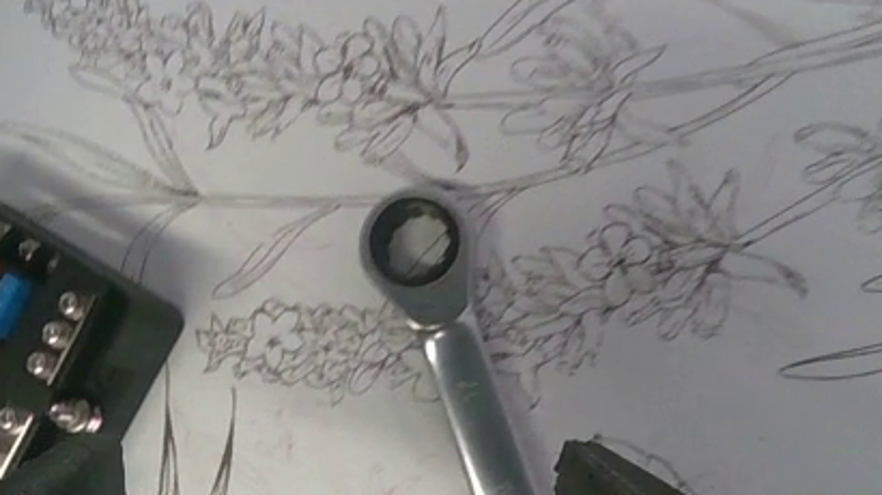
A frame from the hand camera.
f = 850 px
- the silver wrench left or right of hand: right
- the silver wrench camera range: 24.5cm
